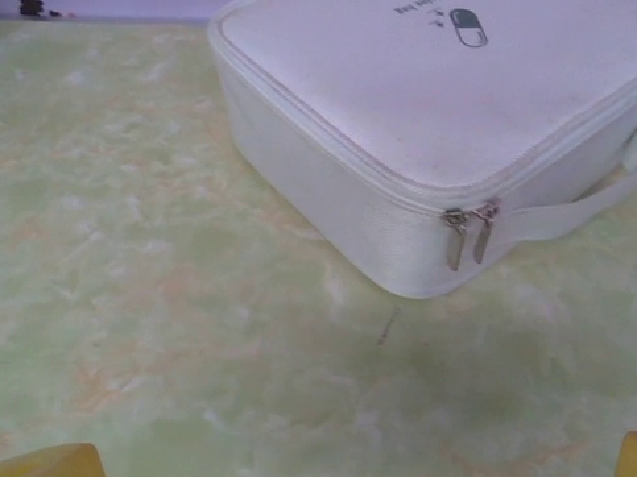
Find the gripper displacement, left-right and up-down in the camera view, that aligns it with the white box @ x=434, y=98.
0.043m to the right / 0.038m up
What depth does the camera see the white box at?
about 0.269m
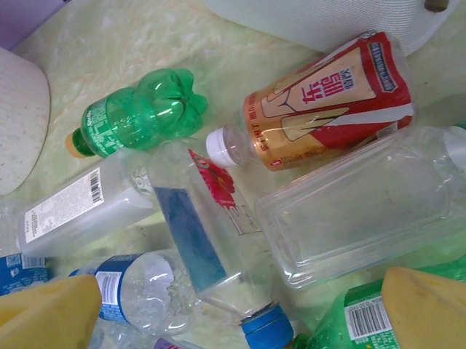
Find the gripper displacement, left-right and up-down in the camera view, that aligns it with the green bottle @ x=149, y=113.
0.071m to the left / 0.021m up
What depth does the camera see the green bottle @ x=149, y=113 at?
about 0.230m
